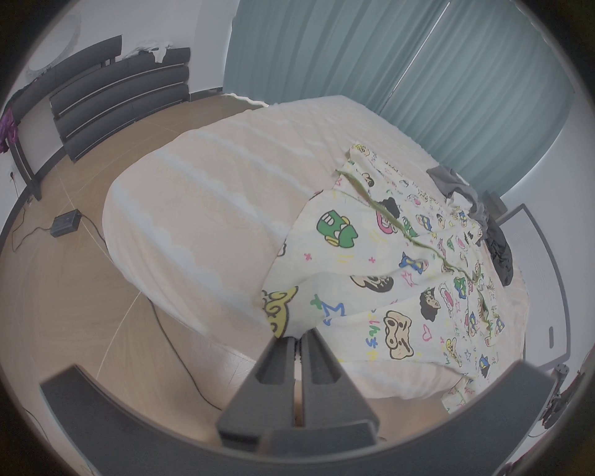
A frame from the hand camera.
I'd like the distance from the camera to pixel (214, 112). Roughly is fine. 1.13 m.
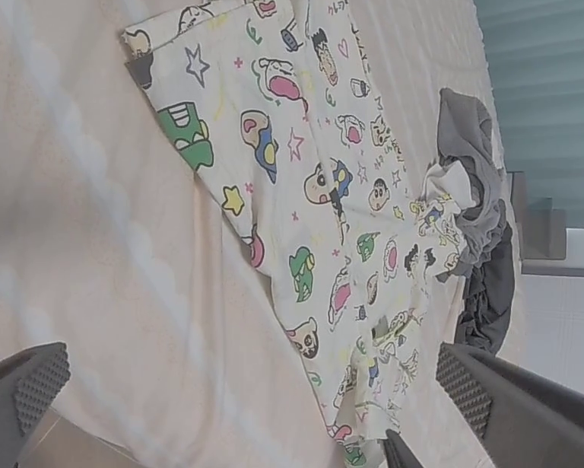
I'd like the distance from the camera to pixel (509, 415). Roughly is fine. 0.07 m.
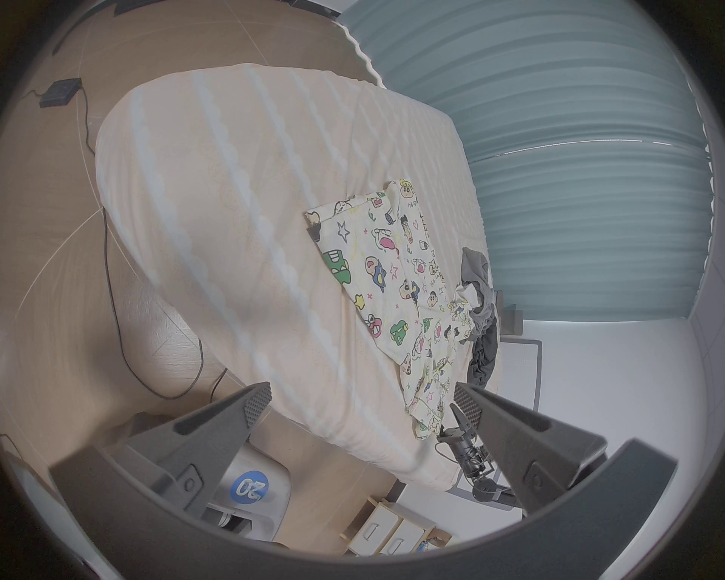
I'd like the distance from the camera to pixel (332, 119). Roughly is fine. 0.25 m.
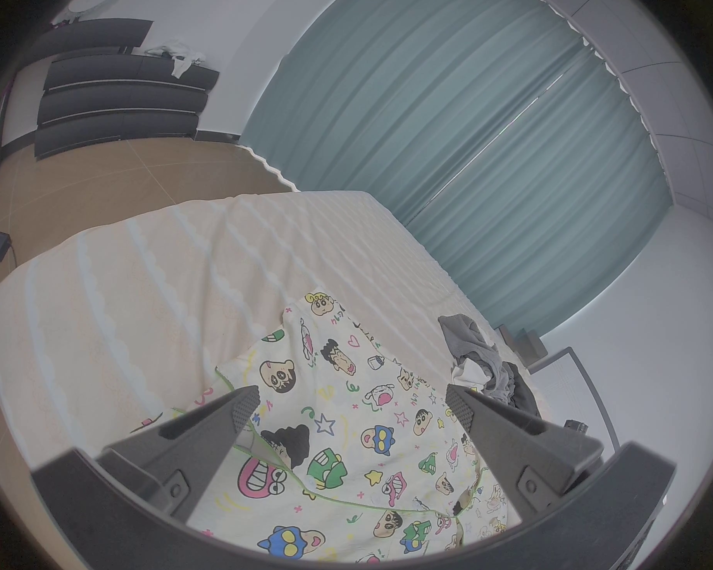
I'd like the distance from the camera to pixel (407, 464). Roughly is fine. 0.22 m.
